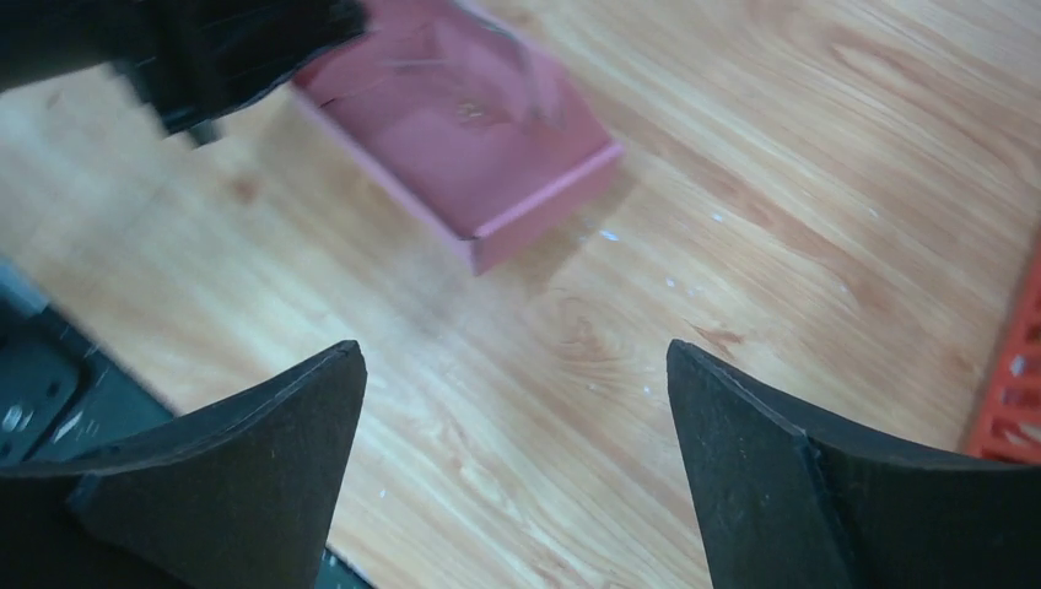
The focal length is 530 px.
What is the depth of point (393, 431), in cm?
26.8
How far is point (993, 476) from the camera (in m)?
0.046
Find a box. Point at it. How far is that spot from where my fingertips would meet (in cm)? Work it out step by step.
Where the fingertips would meet: pixel (494, 355), depth ≈ 14.9 cm
Box: pixel (453, 109), depth ≈ 27.2 cm
Ahead = object depth - fingertip depth = 27.2 - 14.9 = 12.3 cm
Right of the fingertips ≈ -2.6 cm
Down from the fingertips ≈ -11.2 cm
Distance = √(ahead² + right² + down²) = √(12.3² + (-2.6)² + (-11.2)²) = 16.8 cm
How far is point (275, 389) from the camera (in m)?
0.104
